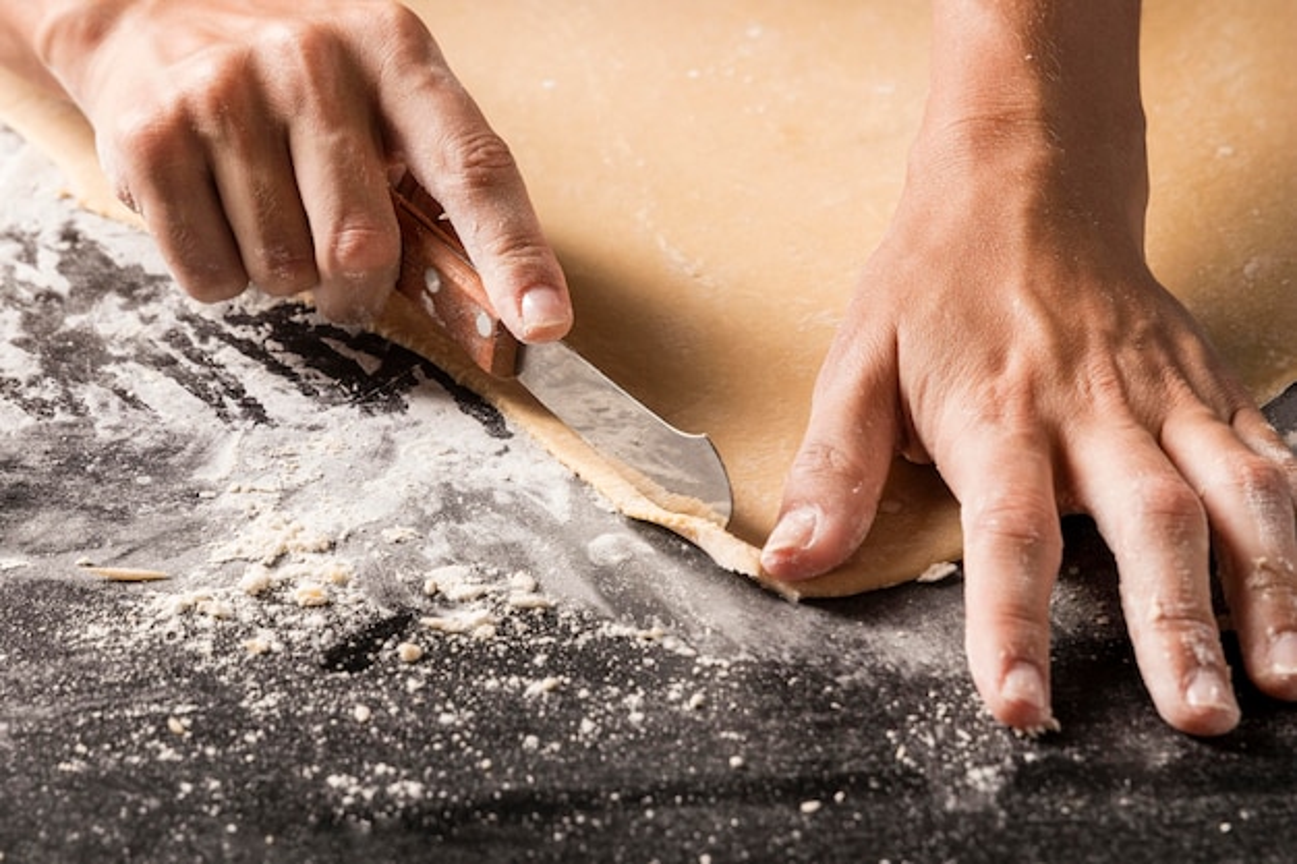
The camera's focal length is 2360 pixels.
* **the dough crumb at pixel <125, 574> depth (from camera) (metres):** 0.49
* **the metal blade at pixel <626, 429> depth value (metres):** 0.50
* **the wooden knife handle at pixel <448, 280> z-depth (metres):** 0.52
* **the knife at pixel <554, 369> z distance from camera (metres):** 0.51
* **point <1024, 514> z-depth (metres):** 0.45
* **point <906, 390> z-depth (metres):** 0.49
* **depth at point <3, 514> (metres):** 0.51
